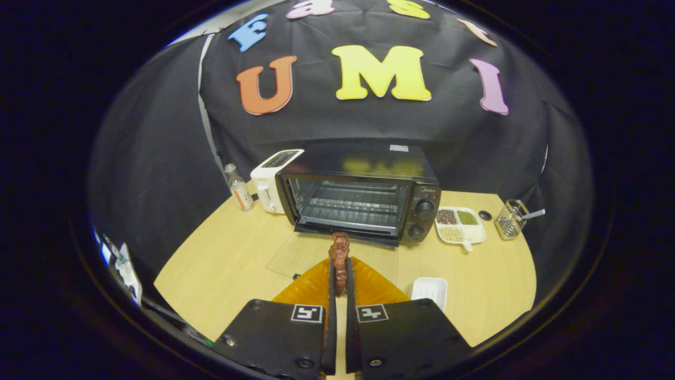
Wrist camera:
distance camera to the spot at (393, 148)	434mm
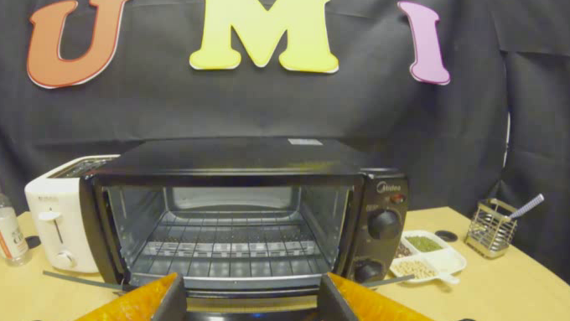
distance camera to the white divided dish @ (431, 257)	381mm
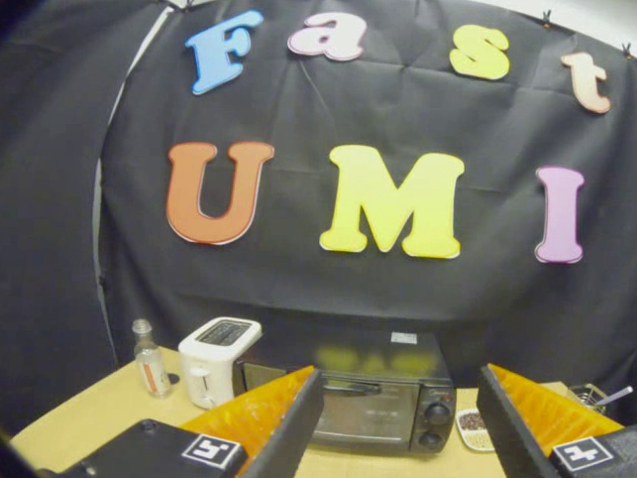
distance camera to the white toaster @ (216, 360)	508mm
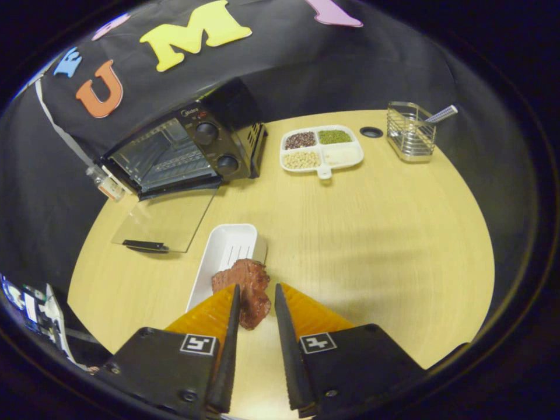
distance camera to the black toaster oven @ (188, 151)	434mm
